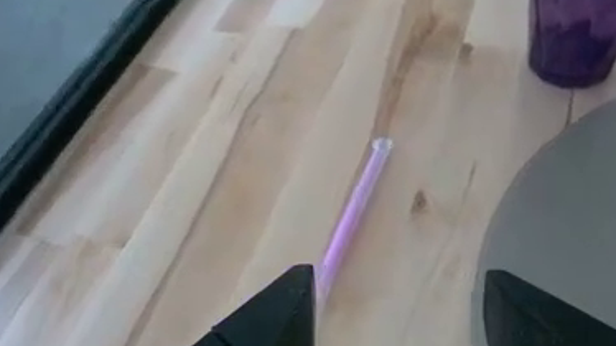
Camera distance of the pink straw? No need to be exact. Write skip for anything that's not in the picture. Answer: Around 34 cm.
